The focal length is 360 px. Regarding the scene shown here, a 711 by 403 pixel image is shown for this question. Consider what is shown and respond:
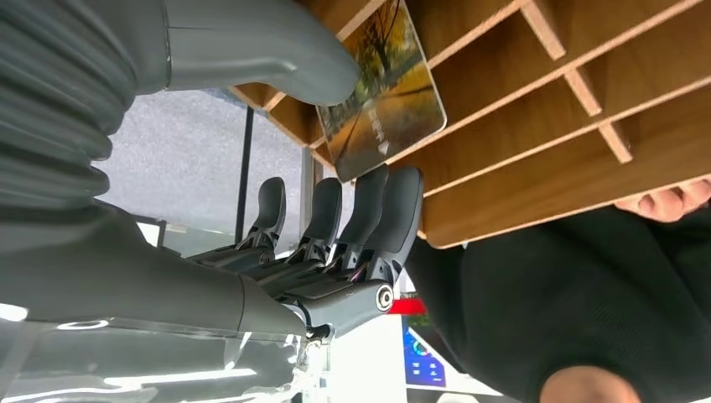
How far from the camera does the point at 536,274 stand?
568 mm

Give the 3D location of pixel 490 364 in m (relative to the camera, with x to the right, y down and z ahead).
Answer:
(0.223, 0.260, 0.590)

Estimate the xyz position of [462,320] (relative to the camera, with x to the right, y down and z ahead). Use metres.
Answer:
(0.193, 0.203, 0.643)

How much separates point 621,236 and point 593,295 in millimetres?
102

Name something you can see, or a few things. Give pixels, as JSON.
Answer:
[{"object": "card", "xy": [385, 88]}]

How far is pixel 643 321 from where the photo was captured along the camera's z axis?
19.63 inches

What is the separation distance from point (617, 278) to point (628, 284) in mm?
15

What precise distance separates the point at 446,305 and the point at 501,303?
0.106 m

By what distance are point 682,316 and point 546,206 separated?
53.9cm

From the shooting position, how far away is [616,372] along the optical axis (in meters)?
0.496

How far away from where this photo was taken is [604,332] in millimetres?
509

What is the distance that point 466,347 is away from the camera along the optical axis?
2.065 feet

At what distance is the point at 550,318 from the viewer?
1.788 feet

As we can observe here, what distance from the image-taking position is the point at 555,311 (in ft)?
1.782

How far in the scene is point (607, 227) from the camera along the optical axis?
54.9cm
